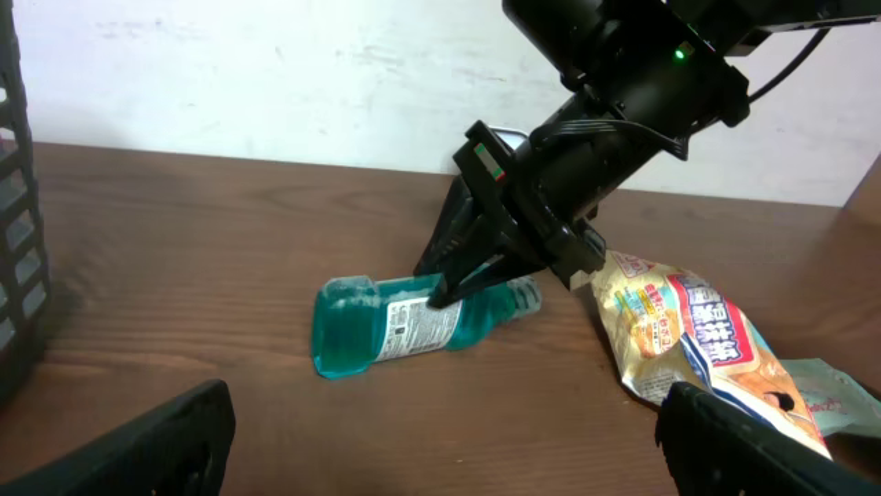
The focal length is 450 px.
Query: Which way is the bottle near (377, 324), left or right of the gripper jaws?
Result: I'm going with left.
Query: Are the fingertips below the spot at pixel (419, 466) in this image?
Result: No.
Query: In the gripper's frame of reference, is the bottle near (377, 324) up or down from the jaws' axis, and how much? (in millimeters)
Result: In the tool frame, the vertical correction needed to align with the bottle near (377, 324) is 99 millimeters down.
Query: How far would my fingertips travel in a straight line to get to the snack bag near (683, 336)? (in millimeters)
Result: Roughly 308 millimeters.
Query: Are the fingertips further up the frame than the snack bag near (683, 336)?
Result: No.
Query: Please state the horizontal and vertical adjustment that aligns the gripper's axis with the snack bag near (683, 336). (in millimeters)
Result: Go 183 millimeters to the right and 138 millimeters down.
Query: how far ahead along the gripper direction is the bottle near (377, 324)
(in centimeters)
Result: That'd be 17 centimeters.
